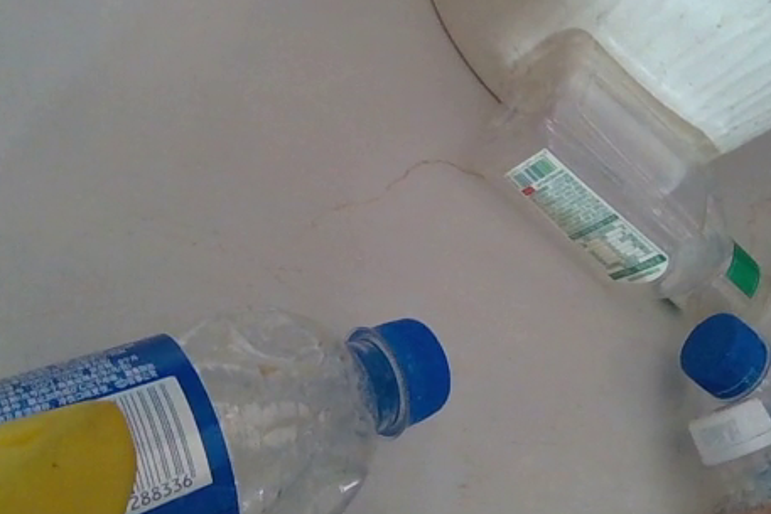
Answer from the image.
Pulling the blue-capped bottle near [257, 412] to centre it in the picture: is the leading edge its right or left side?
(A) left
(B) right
B
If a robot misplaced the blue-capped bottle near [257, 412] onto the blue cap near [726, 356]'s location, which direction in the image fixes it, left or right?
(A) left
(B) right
A
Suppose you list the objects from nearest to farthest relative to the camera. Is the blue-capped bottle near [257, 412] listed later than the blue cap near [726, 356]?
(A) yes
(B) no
B
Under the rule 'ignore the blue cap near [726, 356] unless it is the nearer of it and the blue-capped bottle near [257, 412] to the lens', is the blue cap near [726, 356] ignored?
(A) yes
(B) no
A
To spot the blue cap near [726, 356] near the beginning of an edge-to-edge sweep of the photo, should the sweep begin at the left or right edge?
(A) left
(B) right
B
